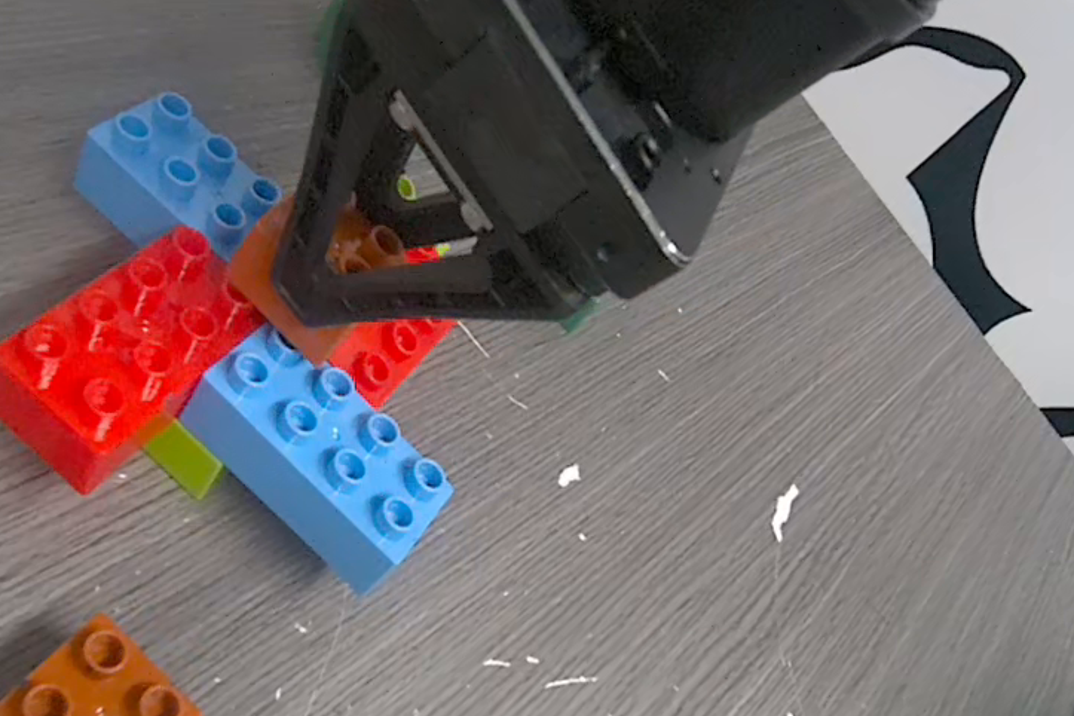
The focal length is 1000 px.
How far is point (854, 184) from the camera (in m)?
0.62
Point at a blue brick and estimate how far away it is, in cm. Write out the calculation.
Location: (282, 422)
Edges: (223, 361), (415, 543)
Apparent size = √((415 − 223)² + (543 − 361)²) = 265 px
Actual size ≈ 6.2 cm
Depth = focal length × actual size / apparent size = 1000 × 6.2 / 265 = 23.4 cm
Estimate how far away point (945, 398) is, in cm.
54.6
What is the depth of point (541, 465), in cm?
34.6
